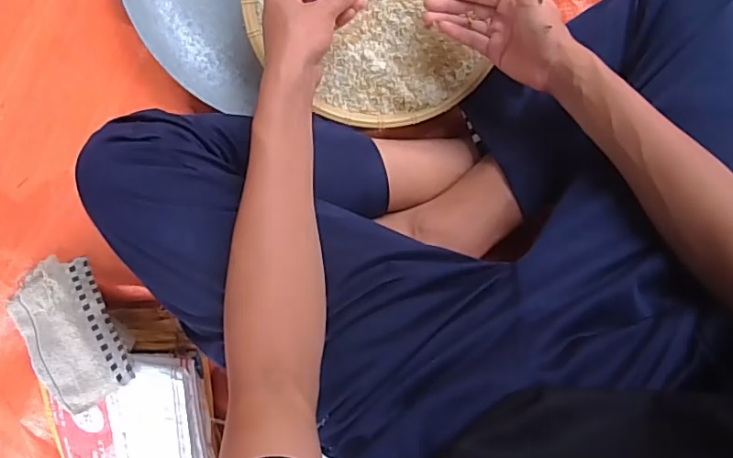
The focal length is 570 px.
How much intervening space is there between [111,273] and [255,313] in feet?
1.068

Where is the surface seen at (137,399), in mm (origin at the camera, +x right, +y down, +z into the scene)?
(-264, 203, 599)

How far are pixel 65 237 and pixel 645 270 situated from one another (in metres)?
0.632

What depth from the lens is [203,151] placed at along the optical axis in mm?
477

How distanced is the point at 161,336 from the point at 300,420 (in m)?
0.356

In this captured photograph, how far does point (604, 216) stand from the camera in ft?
1.454

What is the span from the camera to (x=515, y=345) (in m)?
0.391

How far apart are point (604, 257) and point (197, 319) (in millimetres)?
342

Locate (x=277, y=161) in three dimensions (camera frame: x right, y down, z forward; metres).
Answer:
(-0.067, -0.051, 0.423)

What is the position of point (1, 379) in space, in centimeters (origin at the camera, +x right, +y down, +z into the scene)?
(-52.5, 22.9, 67.5)

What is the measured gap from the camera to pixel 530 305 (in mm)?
416

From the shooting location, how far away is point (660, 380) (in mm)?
346

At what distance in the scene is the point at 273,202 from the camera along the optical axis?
16.37 inches

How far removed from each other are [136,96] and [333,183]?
283 mm

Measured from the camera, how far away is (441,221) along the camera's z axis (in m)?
0.541

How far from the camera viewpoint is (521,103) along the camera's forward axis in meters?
0.553

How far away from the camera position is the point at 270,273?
402mm
